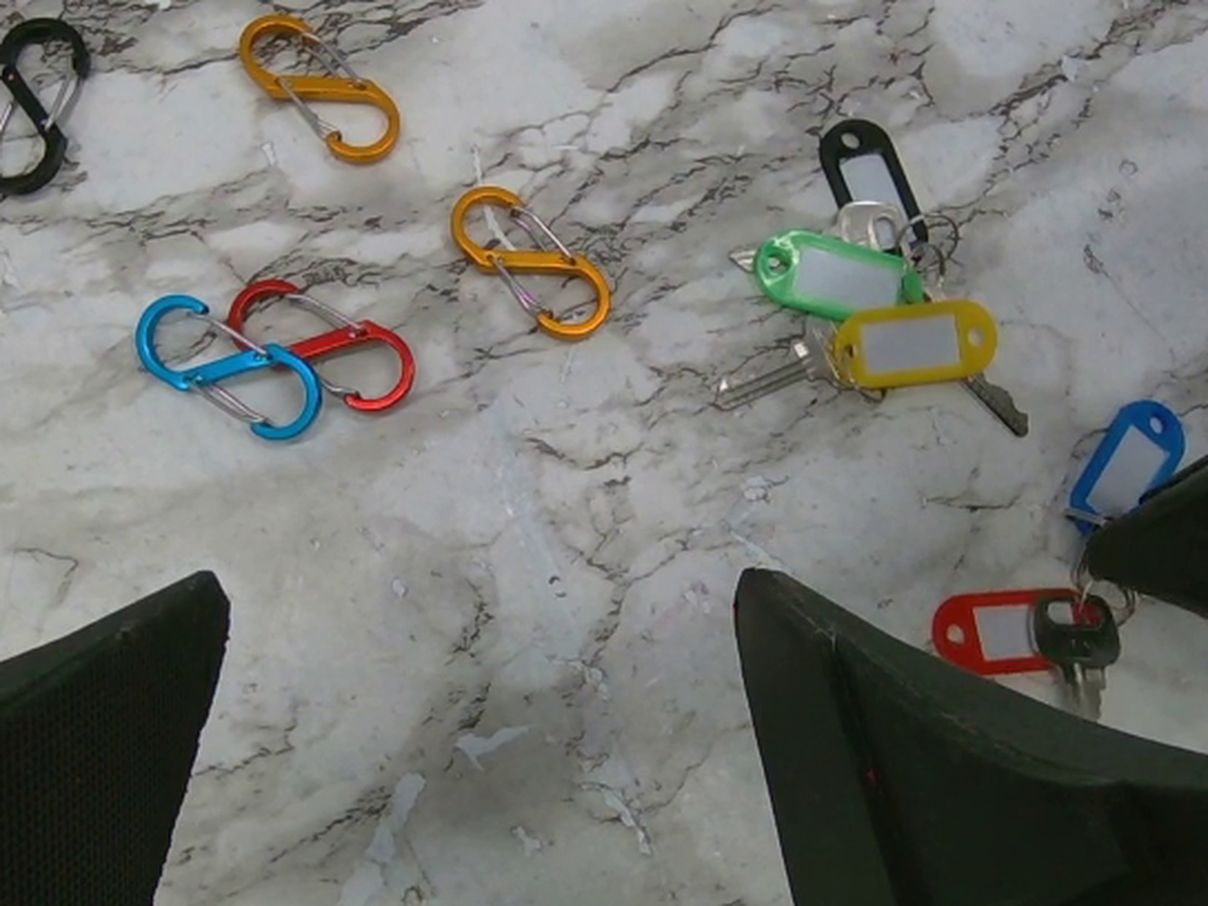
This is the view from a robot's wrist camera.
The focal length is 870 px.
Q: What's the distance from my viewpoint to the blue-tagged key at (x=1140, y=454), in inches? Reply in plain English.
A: The z-distance from the camera to the blue-tagged key at (x=1140, y=454) is 9.8 inches.
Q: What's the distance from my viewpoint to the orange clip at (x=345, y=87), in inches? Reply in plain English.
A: The z-distance from the camera to the orange clip at (x=345, y=87) is 9.4 inches.
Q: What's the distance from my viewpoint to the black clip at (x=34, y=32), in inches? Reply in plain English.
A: The z-distance from the camera to the black clip at (x=34, y=32) is 9.1 inches.
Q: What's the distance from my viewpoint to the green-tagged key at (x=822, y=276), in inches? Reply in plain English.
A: The z-distance from the camera to the green-tagged key at (x=822, y=276) is 9.6 inches.
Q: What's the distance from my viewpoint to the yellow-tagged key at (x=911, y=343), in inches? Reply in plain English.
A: The z-distance from the camera to the yellow-tagged key at (x=911, y=343) is 9.5 inches.
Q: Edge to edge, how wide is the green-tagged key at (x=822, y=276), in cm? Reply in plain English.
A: To grasp the green-tagged key at (x=822, y=276), the gripper must open about 2.3 centimeters.
